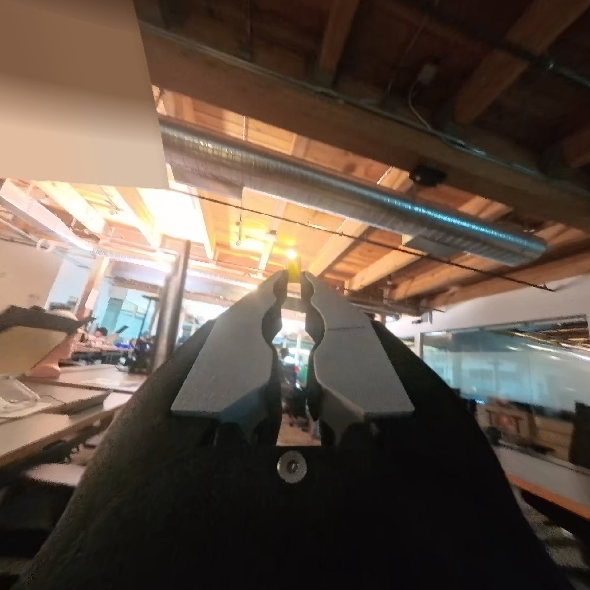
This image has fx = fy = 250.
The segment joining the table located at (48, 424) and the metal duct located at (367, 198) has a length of 2.64 m.
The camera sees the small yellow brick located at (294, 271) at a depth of 0.13 m.
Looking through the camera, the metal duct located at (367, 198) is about 2.46 m away.
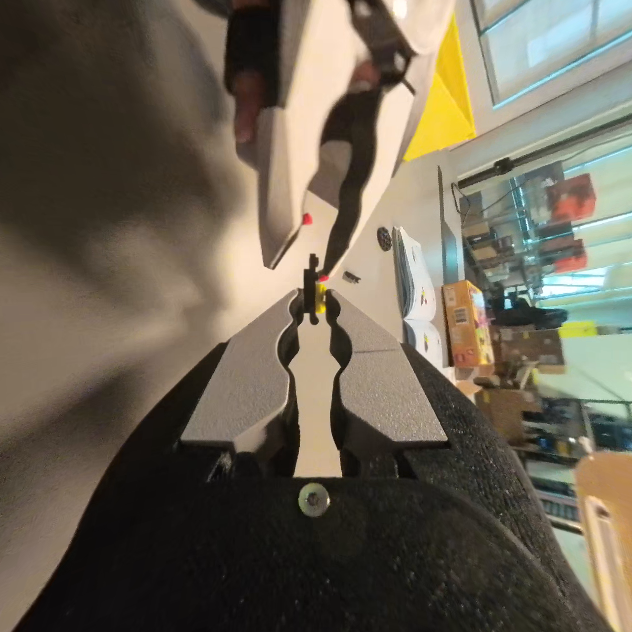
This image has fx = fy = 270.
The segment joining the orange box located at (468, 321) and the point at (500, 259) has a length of 4.53 m.
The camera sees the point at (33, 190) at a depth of 0.11 m.
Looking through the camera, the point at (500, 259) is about 4.11 m away.
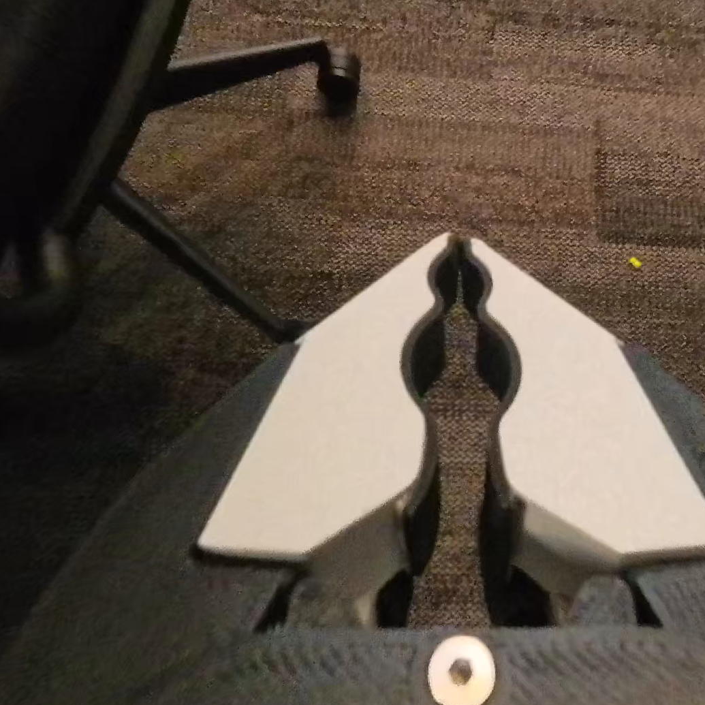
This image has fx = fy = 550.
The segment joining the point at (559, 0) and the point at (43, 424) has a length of 0.95 m.
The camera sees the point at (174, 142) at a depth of 0.83 m.
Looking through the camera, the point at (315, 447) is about 0.08 m away.
